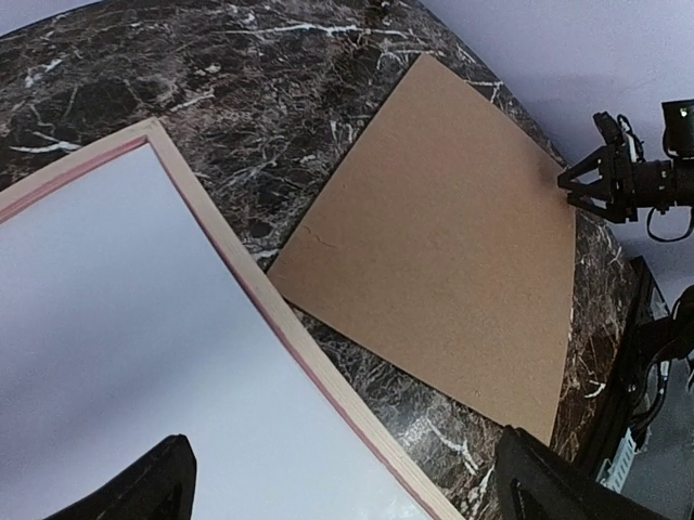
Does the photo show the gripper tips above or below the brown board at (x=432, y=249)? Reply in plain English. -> The gripper tips appear below the brown board at (x=432, y=249) in the photo.
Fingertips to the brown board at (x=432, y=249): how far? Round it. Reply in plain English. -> Close to 25 cm.
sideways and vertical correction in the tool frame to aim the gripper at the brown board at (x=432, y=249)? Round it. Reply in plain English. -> It's 8 cm to the right and 3 cm down in the gripper's frame.
